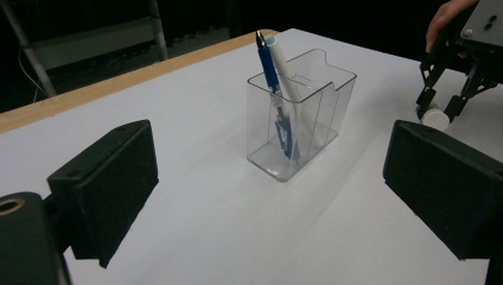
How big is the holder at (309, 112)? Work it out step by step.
True span ≈ 14.9 cm
Edges: (246, 153), (333, 66)
Span in pixels = √((333 − 246)² + (153 − 66)²) = 123 px
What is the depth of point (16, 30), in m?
1.220
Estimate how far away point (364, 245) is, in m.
0.230
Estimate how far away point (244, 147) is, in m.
0.329
